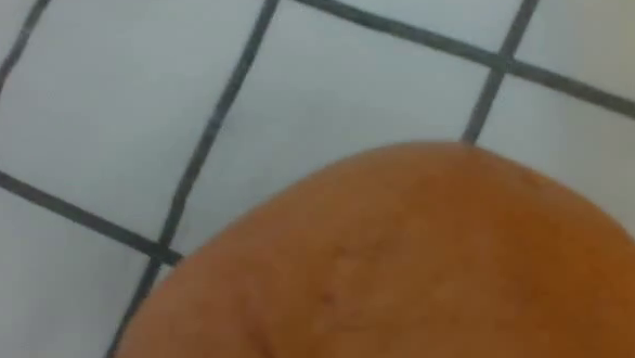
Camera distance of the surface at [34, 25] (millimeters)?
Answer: 183 mm.
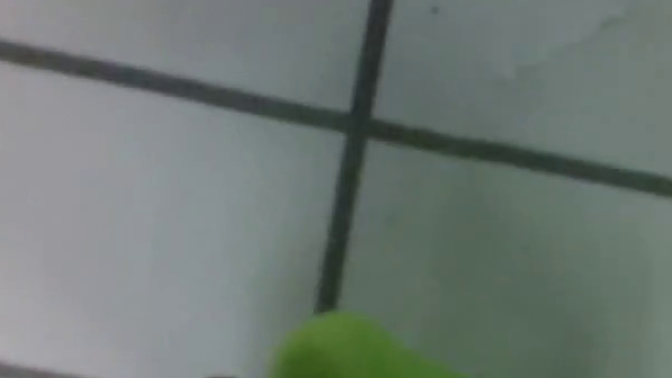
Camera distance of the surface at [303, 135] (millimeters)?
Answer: 120 mm.
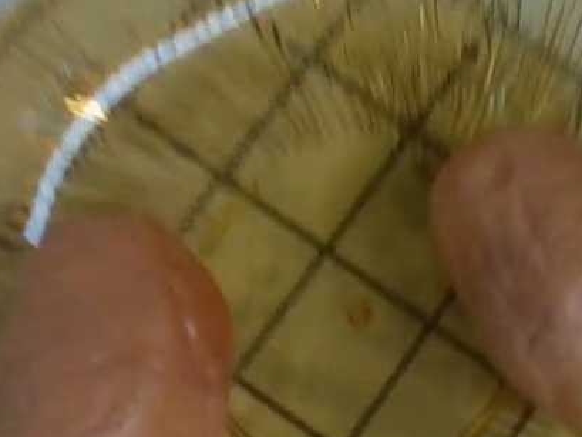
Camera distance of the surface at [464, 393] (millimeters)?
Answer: 389 mm.
